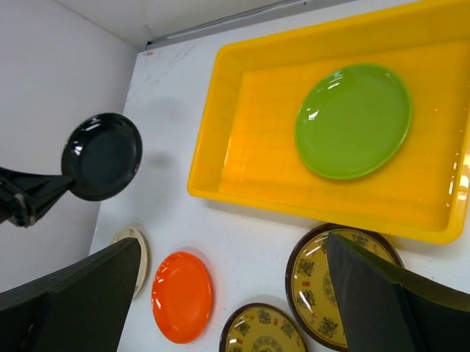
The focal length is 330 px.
Is the black plate located at (x=102, y=153) wider than 8 centimetres in width? (Y/N) Y
When the brown-gold plate located at (x=310, y=291) is moved to the yellow plastic bin located at (x=438, y=45), is the motion up or down in the image? up
In the image, is the brown-gold plate located at (x=310, y=291) down or up with respect to the black plate located at (x=102, y=153)? down
To end up at the brown-gold plate located at (x=310, y=291), should the black plate located at (x=102, y=153) be nudged left or right? right
Compared with the brown-gold plate located at (x=310, y=291), which side is the yellow plastic bin located at (x=438, y=45) on in the image, left or right? right
